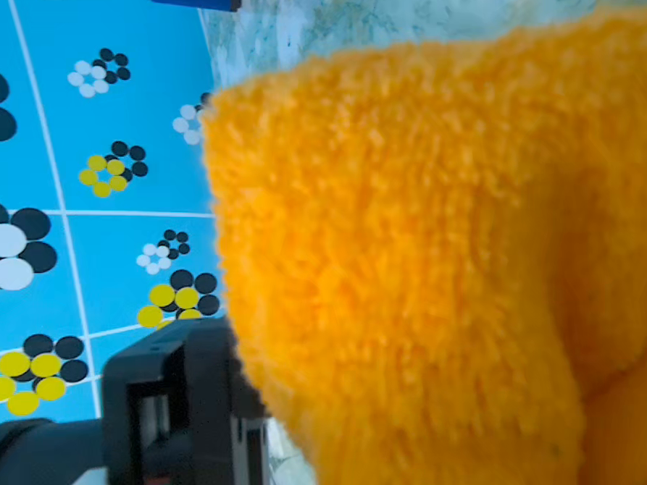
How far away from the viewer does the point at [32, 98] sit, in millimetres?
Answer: Approximately 656 millimetres.
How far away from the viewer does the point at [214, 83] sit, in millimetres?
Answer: Approximately 628 millimetres.
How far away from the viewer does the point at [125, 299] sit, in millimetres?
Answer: Approximately 714 millimetres.
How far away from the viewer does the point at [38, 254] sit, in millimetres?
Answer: Approximately 677 millimetres.
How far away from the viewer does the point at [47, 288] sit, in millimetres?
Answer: Approximately 685 millimetres.
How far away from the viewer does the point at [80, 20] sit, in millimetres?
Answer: Approximately 658 millimetres.
